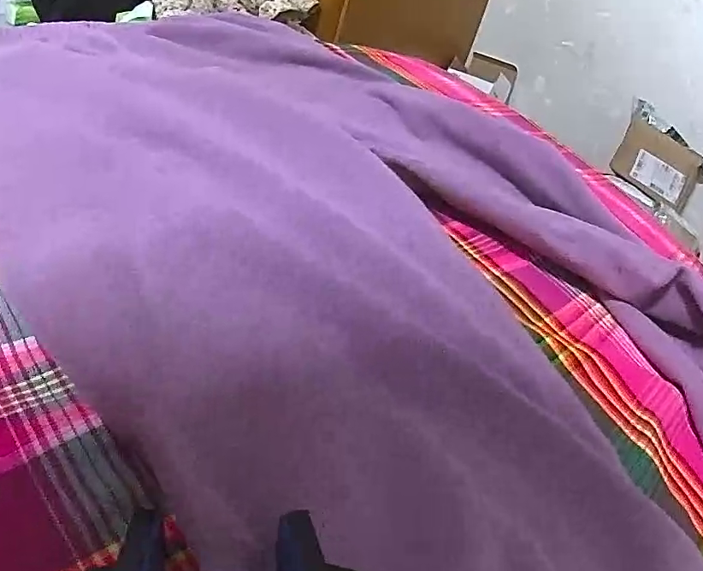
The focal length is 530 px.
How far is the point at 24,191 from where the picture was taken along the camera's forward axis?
0.651ft

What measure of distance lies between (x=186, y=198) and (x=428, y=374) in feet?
0.41

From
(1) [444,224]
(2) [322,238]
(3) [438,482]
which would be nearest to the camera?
(3) [438,482]

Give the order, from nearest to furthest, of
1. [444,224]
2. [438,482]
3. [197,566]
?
1. [197,566]
2. [438,482]
3. [444,224]

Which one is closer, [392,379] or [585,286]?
[392,379]

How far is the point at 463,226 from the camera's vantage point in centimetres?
30.4

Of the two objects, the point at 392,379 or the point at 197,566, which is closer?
the point at 197,566

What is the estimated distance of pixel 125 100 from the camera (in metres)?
0.28

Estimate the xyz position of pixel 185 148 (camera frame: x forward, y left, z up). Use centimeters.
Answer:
(24.6, 7.8, 7.0)

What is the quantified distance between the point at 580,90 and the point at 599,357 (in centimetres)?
127.1

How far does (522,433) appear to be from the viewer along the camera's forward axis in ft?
0.53

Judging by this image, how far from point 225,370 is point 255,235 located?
67mm

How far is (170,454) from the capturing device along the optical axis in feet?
0.42

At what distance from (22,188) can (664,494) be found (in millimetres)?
321

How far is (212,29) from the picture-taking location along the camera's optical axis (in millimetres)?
421

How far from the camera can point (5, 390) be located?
0.13 m

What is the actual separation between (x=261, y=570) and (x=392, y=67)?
58.7cm

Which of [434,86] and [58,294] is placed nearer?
[58,294]

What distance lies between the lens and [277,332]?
0.545 ft

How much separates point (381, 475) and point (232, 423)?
0.04 metres

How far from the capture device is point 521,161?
0.33 meters

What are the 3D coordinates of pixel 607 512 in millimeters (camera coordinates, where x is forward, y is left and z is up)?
(153, -92, -70)

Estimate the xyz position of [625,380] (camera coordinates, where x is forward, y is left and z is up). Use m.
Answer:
(0.247, -0.147, -0.041)
